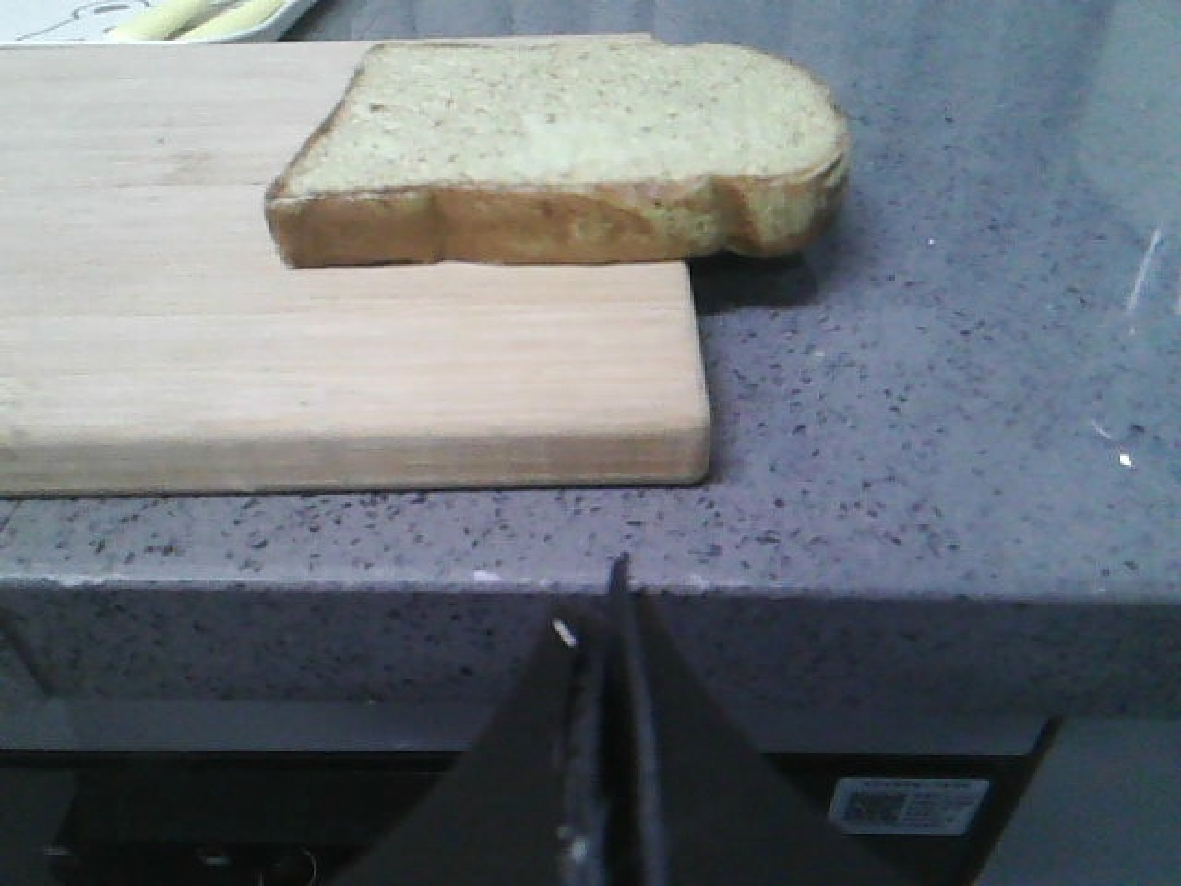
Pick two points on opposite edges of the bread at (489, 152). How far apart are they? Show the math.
Real size ≈ 13.9 cm
Opposite edges: (297, 154), (847, 150)
Size in the image = √((847 - 297)² + (154 - 150)²) = 550 px
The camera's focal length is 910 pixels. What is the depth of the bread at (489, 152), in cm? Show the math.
Distance = focal length · real size / size in the image = 910 · 13.9 / 550 = 23.0 cm
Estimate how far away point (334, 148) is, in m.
0.23
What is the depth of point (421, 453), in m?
0.18
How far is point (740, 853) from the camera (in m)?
0.06
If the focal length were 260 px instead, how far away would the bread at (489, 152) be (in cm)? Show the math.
Distance = focal length · real size / size in the image = 260 · 13.9 / 550 = 6.6 cm
